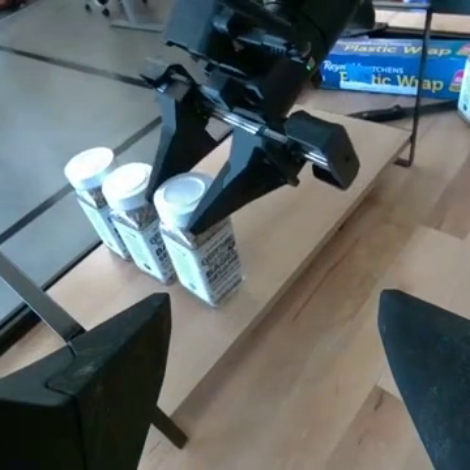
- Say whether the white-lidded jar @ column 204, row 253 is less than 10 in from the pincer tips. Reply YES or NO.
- YES
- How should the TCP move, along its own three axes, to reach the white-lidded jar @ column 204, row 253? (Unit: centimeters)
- Move 3.1 cm to the left, 6.2 cm down and 19.2 cm forward.
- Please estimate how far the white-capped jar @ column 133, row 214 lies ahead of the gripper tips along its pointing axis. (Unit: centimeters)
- About 22.6 cm along the axis.
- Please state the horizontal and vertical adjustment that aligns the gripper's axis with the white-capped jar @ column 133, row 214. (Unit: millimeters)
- Aligning the claw with the white-capped jar @ column 133, row 214 in the gripper's own frame takes 88 mm to the left and 42 mm down.
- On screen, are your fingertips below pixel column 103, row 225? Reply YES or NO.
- YES.
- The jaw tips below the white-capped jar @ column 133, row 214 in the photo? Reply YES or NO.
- YES.
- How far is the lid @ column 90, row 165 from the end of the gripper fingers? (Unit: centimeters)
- About 29.8 cm.
